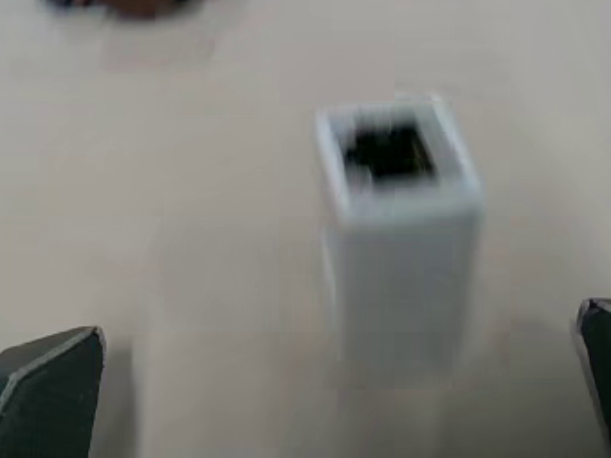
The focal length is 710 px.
The distance between the lens and the coupler near (401, 222) is nine centimetres.
The distance from the camera to pixel (415, 231) is nine centimetres.
Pixel (593, 291) has a depth from the camera of eleven centimetres.
In camera coordinates, pixel (415, 110) has a depth of ten centimetres.
Comparing pixel (63, 412) and pixel (392, 377), the more distant object is pixel (392, 377).
